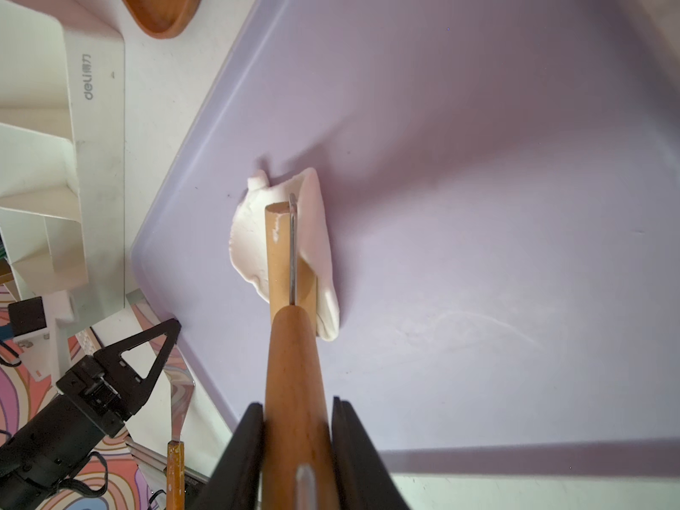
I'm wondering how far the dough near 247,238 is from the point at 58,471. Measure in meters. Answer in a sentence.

They're about 0.254 m apart.

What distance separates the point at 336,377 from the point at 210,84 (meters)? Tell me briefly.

0.215 m or so.

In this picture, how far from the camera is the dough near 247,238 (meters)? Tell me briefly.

Depth: 0.194 m.

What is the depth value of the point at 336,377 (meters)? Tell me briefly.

0.221 m, roughly.

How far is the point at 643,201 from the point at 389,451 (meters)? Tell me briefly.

Estimated: 0.200 m.

